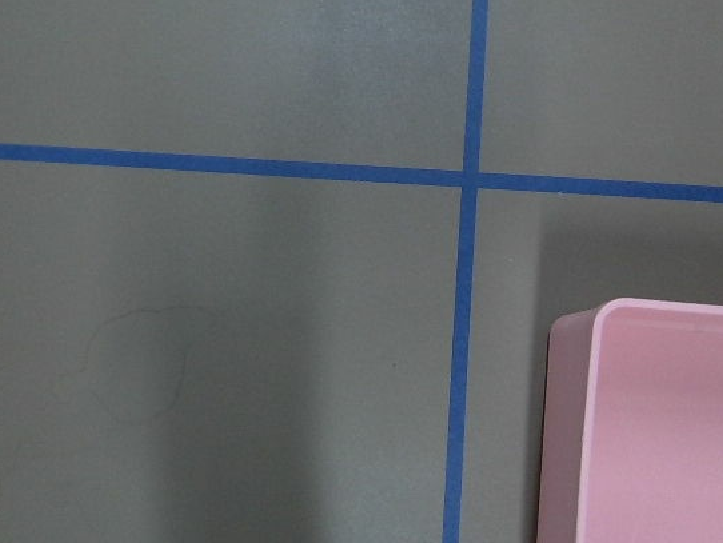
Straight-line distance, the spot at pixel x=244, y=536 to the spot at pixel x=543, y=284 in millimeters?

around 239 mm

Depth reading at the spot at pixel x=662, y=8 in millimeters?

around 387 mm

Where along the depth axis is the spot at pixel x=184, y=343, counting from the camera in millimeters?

around 384 mm

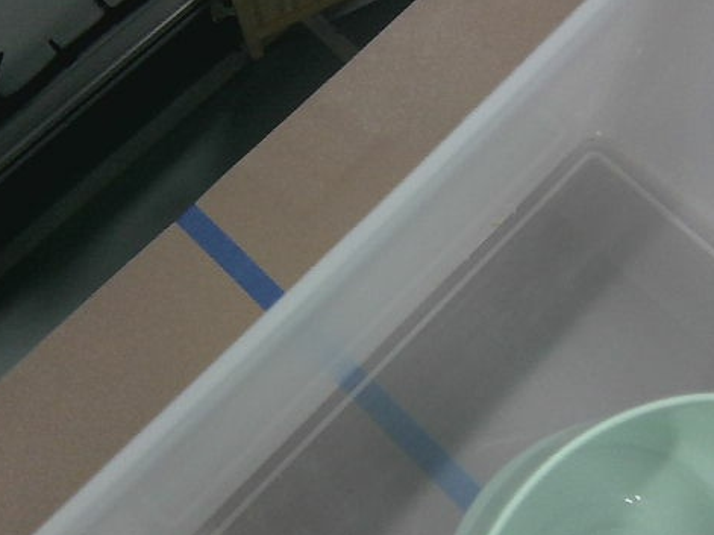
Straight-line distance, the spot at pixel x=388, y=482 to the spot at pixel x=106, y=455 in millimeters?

around 98 mm

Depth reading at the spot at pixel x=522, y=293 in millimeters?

around 255 mm

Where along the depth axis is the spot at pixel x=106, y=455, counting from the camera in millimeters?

around 246 mm

